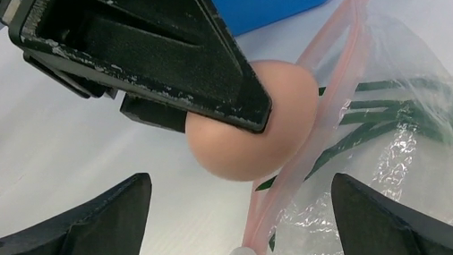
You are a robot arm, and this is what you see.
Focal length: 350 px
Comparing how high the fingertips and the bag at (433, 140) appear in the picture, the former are lower.
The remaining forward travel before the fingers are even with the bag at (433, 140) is 8.8 centimetres.
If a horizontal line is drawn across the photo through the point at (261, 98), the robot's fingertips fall below it.
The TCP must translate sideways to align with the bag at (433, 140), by 14.7 centimetres right.
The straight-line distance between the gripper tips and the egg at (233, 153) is 2.4 centimetres.
